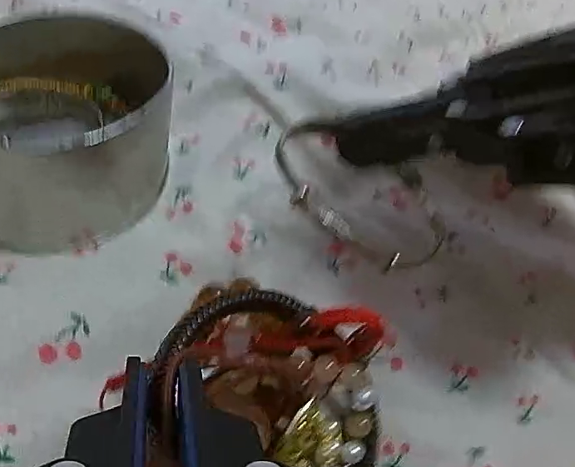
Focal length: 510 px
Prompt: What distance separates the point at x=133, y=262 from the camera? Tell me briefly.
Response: 17.4 centimeters or so.

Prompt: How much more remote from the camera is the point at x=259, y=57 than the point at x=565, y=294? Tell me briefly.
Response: Roughly 3.7 centimeters farther from the camera.

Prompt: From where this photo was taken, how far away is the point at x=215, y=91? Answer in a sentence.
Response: The depth is 23.3 centimeters.

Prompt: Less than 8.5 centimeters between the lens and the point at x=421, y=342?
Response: No.

